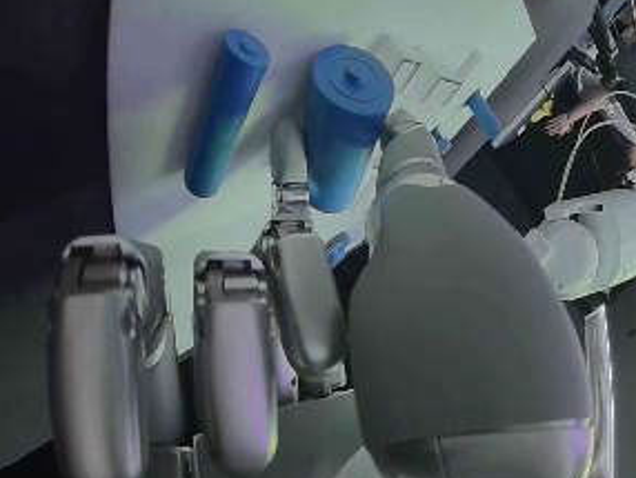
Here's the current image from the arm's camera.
Query: Before I go further, how long is the blue cylinder seen at column 241, row 67? I need it in centimeters. Return JSON.
Result: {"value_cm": 4.8}
Query: Camera-to-blue cylinder seen at column 241, row 67 range? I need it in centimeters. Return JSON.
Result: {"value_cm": 7.2}
